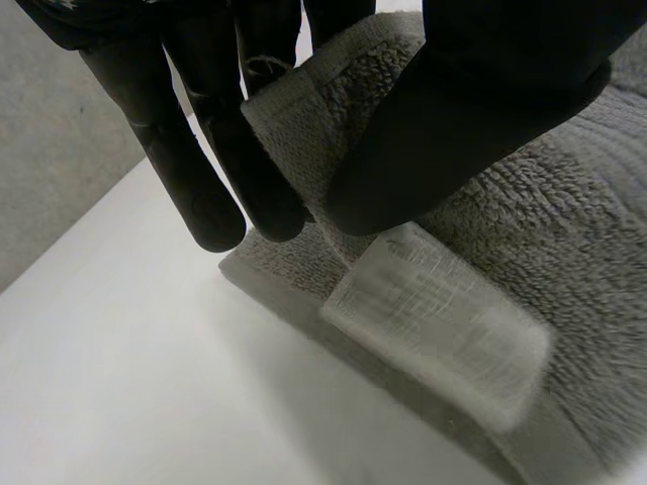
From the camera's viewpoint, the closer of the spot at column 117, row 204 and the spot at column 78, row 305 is the spot at column 78, row 305.
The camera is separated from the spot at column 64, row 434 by 310 mm.
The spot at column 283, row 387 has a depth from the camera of 264 mm.
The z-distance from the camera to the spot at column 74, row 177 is 562 mm.
